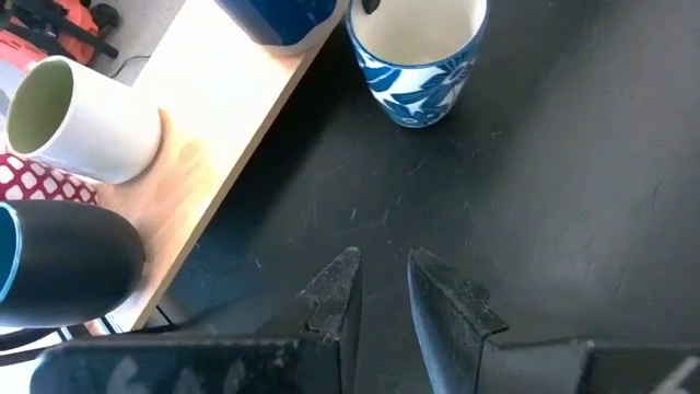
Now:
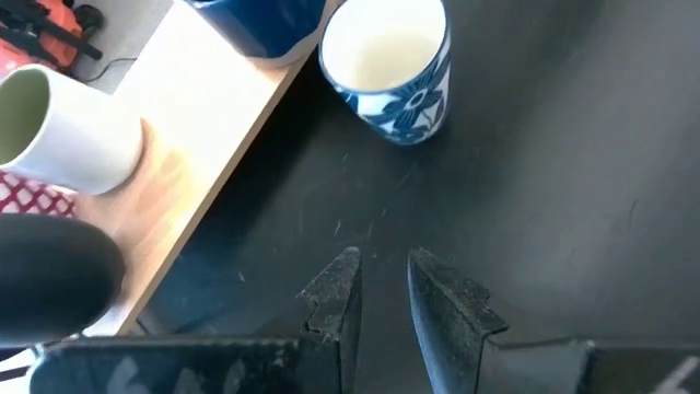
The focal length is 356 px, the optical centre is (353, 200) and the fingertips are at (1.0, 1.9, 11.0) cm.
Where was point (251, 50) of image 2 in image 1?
[266, 38]
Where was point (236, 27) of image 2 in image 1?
[253, 15]
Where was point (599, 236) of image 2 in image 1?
[617, 225]
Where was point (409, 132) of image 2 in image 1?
[430, 113]
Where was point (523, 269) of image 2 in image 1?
[536, 262]
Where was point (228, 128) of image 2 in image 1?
[243, 117]
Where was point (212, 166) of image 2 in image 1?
[228, 155]
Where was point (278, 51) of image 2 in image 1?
[293, 39]
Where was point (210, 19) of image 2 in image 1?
[226, 7]
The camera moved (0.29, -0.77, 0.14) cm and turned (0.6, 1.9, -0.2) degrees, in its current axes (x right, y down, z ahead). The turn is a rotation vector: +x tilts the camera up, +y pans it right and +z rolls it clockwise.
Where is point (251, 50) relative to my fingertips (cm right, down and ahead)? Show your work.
Same point in image 1: (266, 38)
Lens distortion: small
With the camera's turn undone = (266, 38) rotated by (-0.6, -1.9, 0.2) degrees = (254, 41)
Shift in y = 41 - 50 = -9 px, too small to triangulate
Depth by eye ~ 29.5 cm
Right of the camera = (x - centre x) * depth / focal length = (251 - 353) * 29.5 / 356 = -8.5 cm
Down from the camera = (y - centre y) * depth / focal length = (50 - 200) * 29.5 / 356 = -12.4 cm
Offset = (right, down, depth) - fingertips = (-8.5, -12.4, 29.5) - (1.0, 1.9, 11.0) = (-9.5, -14.3, 18.5) cm
Would closing now pinch that exact spot? no
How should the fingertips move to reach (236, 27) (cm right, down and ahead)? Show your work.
Same point in image 1: (253, 15)
Lens distortion: small
With the camera's turn undone = (253, 15) rotated by (-0.6, -1.9, 0.2) degrees = (241, 18)
Shift in y = 18 - 27 = -9 px, too small to triangulate
Depth by eye ~ 26.8 cm
Right of the camera = (x - centre x) * depth / focal length = (236 - 353) * 26.8 / 356 = -8.8 cm
Down from the camera = (y - centre y) * depth / focal length = (27 - 200) * 26.8 / 356 = -13.0 cm
Offset = (right, down, depth) - fingertips = (-8.8, -13.0, 26.8) - (1.0, 1.9, 11.0) = (-9.8, -14.9, 15.8) cm
Would closing now pinch that exact spot? no
